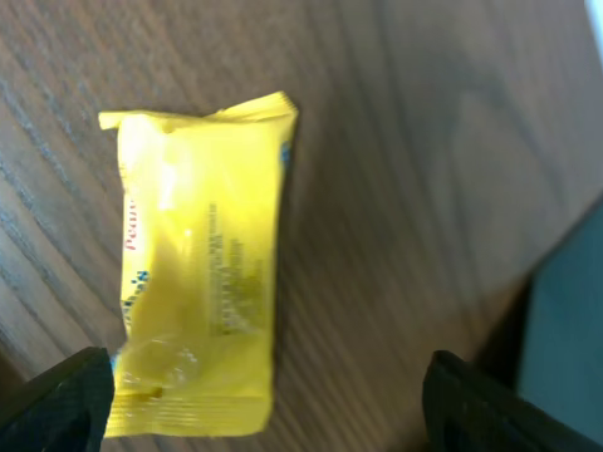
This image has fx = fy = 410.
[request] Should the gripper be moved down or up in the picture so that it moves away from the yellow Apollo packet near 202,163?
[reply] down
[request] Which lateral direction should the end effector move to get clear of the yellow Apollo packet near 202,163?
[reply] right
[request] Is it true that advancing the gripper 2 centimetres would make its fingertips overshoot the yellow Apollo packet near 202,163?
[reply] Nope
